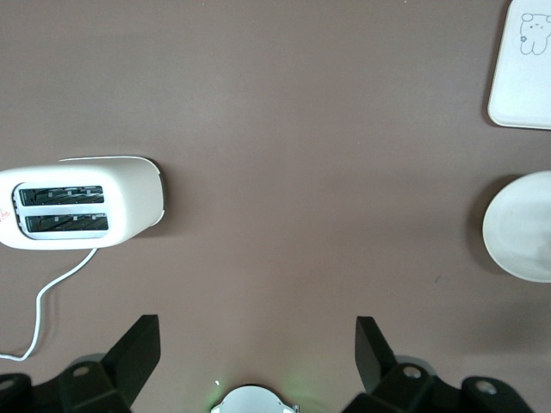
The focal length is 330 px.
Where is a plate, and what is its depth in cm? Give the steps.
Pixel: (517, 218)
Opposite edges: (516, 180), (516, 276)
Apparent span = 276 - 180 = 96 px
Physical span ≈ 18.9 cm
Depth = focal length * physical span / apparent span = 330 * 18.9 / 96 = 65.0 cm
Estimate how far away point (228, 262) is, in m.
0.674
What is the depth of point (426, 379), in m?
0.101
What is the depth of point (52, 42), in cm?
59.0
